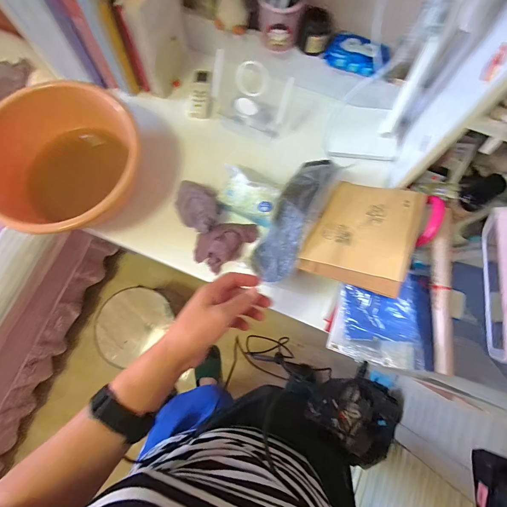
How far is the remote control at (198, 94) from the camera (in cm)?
71.4
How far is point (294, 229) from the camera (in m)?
0.57
